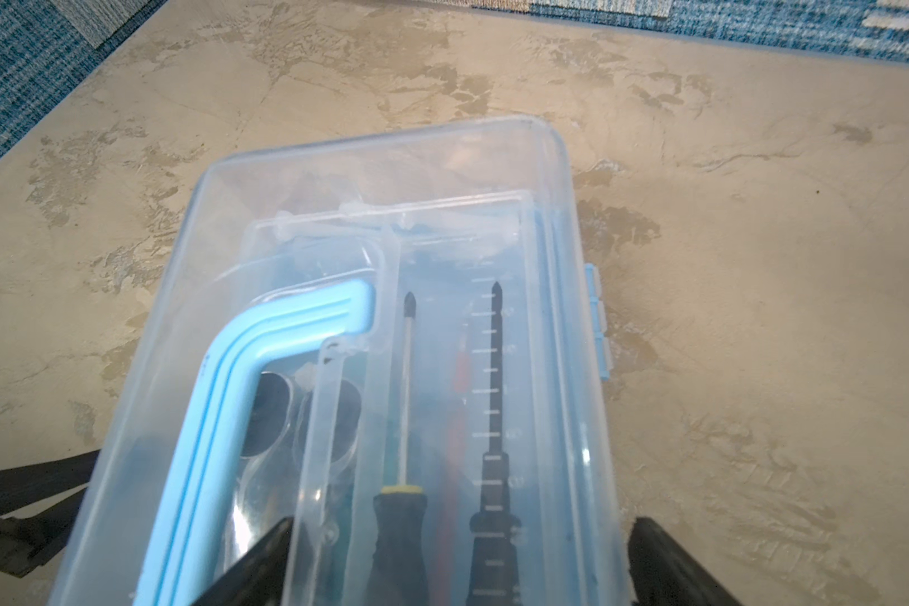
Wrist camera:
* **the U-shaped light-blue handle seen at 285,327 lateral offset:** Left by 53 millimeters
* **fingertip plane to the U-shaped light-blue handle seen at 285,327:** 41 millimeters
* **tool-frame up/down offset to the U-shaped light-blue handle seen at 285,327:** Up by 37 millimeters
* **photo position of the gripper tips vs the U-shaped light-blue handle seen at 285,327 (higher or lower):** Lower
